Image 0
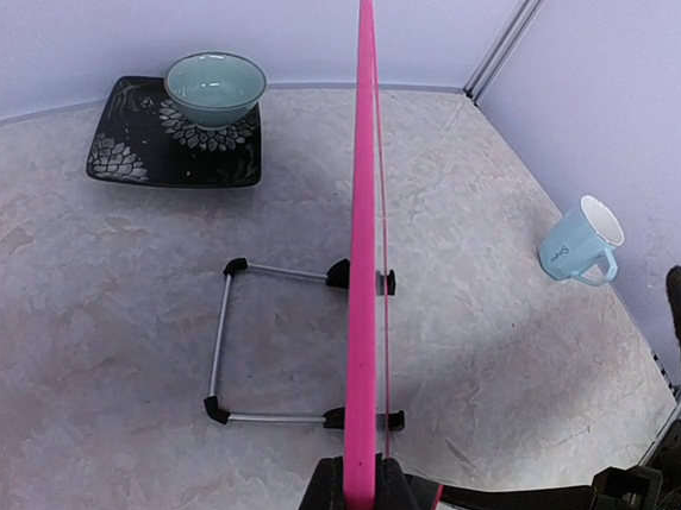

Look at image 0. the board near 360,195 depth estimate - 12.1 centimeters
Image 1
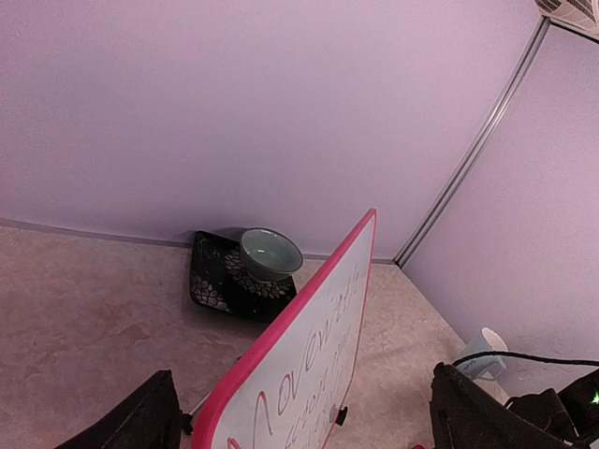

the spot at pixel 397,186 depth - 81.7 centimeters
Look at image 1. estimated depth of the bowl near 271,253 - 62.0 centimeters
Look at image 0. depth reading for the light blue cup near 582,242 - 47.9 centimeters
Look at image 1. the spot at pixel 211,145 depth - 52.2 centimeters
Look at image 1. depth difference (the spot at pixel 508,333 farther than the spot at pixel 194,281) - 24.8 centimeters
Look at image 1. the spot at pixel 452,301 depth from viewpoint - 89.5 centimeters
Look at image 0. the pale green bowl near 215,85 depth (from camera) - 48.1 centimeters
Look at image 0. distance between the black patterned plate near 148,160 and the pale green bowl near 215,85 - 13.1 centimeters
